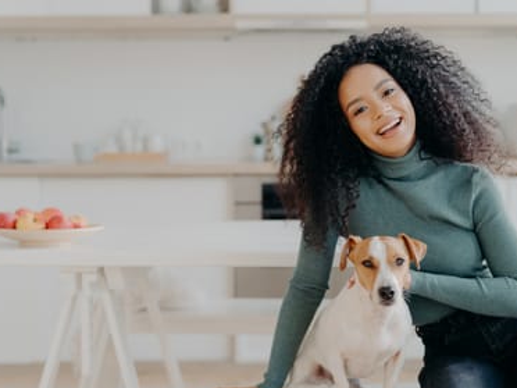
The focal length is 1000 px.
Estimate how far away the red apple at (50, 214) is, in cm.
253.9
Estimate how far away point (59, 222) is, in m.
2.504
